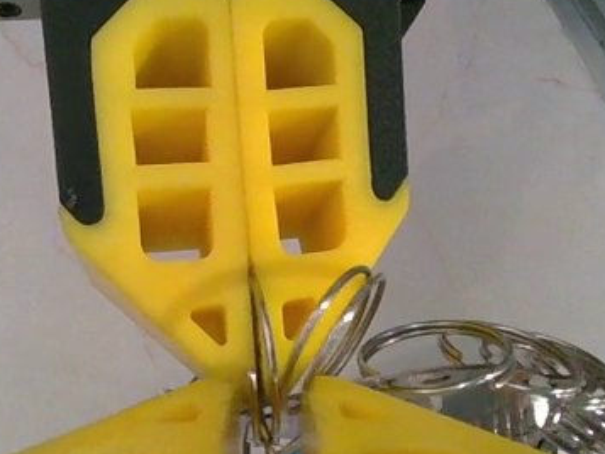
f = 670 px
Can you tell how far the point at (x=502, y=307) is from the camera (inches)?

10.2

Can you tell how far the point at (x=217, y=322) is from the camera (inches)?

3.9

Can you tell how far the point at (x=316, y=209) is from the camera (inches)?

4.2

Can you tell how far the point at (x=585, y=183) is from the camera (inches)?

10.7

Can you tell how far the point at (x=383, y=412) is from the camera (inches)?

3.2

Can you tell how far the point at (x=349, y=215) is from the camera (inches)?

3.9

